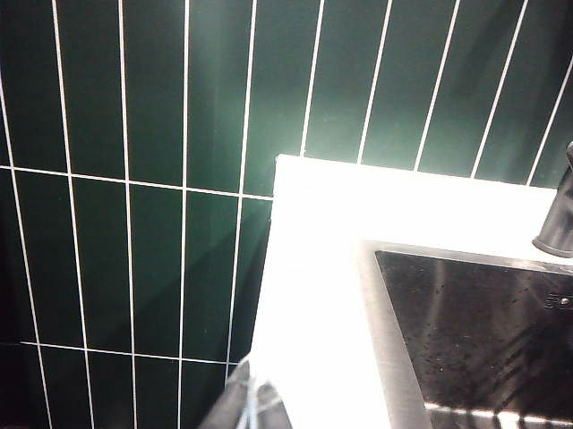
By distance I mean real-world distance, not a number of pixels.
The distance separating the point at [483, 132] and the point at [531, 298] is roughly 21.1 centimetres.
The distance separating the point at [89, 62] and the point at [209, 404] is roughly 57.5 centimetres.
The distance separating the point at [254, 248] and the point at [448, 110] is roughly 32.0 centimetres.
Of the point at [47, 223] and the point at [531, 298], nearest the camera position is the point at [531, 298].
